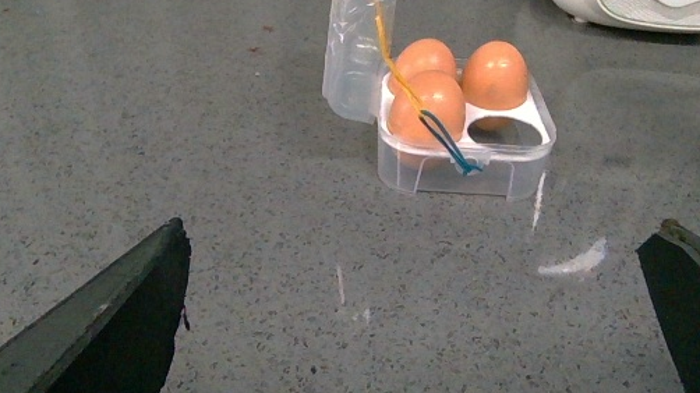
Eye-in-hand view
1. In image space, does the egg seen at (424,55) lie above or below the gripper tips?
In the photo, the egg seen at (424,55) is above the gripper tips.
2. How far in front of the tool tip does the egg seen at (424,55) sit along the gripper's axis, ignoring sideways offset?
In the gripper's forward direction, the gap from the tips to the egg seen at (424,55) measures 9.4 in.
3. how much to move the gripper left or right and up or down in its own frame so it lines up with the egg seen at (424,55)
The sideways and vertical offset from the gripper's axis to the egg seen at (424,55) is 1.1 in to the right and 2.6 in down.
